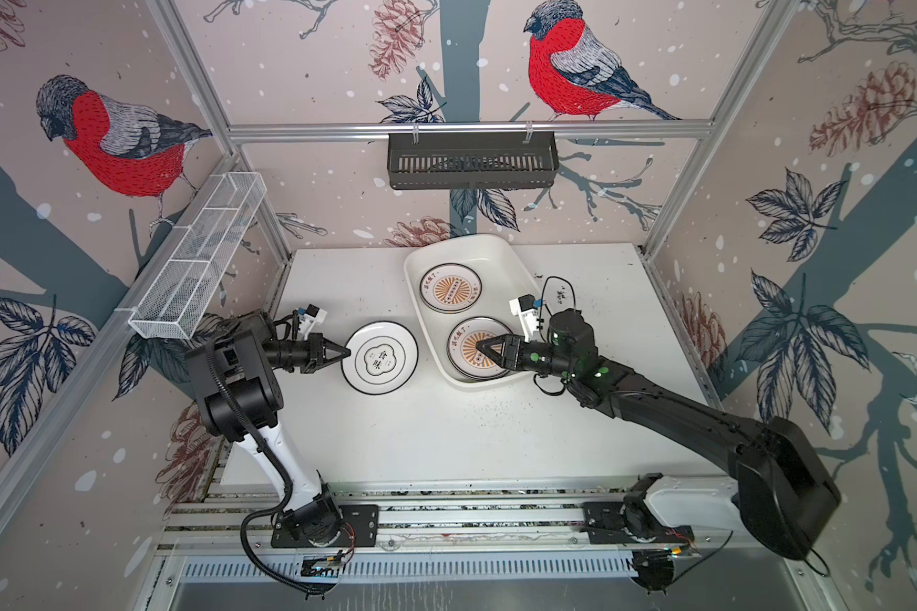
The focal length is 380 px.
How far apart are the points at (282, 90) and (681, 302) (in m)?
1.199
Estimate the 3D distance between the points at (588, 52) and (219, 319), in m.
1.068
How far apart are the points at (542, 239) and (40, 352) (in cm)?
116.1
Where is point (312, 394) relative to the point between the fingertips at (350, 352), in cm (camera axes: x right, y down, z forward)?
-8.0, 9.3, -2.0
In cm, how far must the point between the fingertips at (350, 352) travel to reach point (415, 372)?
16.6
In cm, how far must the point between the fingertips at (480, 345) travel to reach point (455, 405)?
21.1
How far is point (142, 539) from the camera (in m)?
0.703
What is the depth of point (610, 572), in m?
0.706
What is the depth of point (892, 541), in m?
0.585
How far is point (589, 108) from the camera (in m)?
0.939
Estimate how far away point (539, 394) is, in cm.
92.9
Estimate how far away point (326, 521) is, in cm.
69.2
